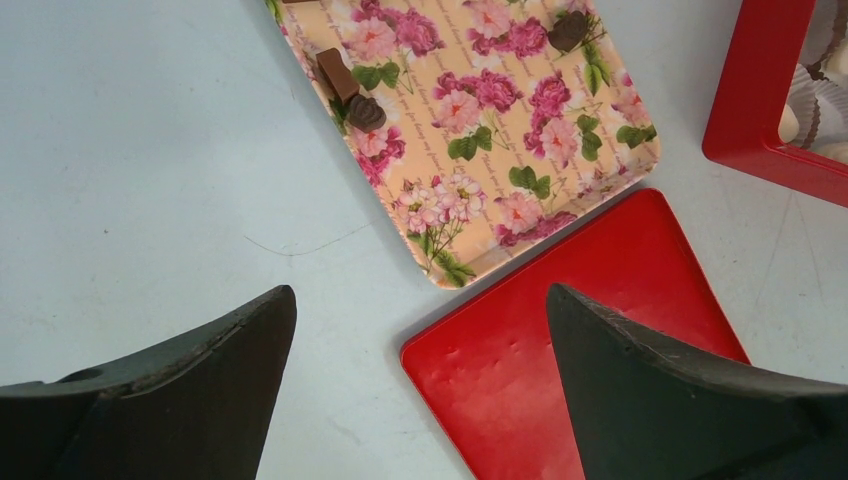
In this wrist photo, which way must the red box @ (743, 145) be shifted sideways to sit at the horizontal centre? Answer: left
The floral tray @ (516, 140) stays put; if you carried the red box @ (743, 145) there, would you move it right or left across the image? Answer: left
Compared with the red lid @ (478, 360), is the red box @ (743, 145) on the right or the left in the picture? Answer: right
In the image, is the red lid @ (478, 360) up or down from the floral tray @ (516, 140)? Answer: down
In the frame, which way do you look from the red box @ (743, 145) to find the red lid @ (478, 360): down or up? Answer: down
